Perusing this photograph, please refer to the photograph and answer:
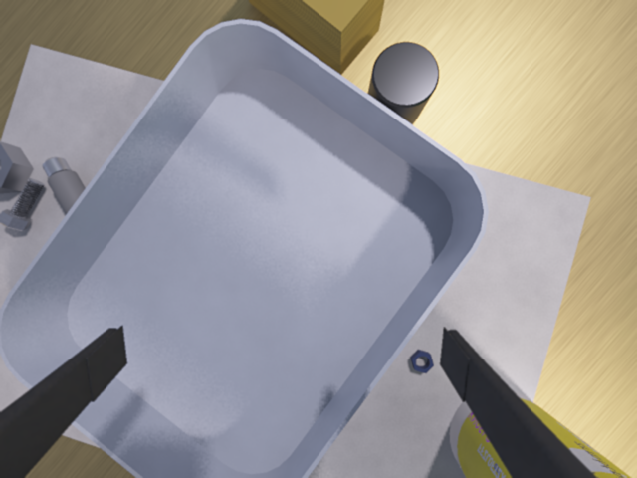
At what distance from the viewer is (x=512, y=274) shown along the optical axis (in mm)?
240

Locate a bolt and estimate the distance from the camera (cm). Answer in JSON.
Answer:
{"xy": [22, 206], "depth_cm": 24.7}

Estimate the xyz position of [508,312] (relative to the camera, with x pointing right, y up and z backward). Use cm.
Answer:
(12.6, -4.9, -23.9)

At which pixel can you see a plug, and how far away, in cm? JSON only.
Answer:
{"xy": [63, 182], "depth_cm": 23.9}

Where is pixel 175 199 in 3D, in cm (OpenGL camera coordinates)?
(-10.0, 2.7, -25.0)

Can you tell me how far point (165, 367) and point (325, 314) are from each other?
0.382ft

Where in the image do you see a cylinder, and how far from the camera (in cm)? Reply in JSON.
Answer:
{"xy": [404, 79], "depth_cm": 20.3}

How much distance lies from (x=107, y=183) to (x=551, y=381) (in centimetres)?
30.7

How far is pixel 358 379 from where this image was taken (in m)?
0.215

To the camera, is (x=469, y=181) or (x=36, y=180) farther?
(x=36, y=180)

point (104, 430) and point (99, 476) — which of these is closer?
point (104, 430)

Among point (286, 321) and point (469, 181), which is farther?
point (286, 321)

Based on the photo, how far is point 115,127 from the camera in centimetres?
25.7

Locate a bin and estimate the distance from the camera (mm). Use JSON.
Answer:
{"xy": [246, 262], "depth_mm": 246}

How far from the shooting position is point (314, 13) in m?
0.204

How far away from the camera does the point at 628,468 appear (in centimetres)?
23.2

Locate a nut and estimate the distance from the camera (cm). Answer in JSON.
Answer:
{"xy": [428, 363], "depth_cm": 23.6}

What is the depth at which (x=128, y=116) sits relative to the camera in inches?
10.10

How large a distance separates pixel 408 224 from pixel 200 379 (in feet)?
0.579

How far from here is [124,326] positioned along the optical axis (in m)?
0.249

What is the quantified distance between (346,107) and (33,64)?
0.233 meters

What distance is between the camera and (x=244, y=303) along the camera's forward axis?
0.245 metres
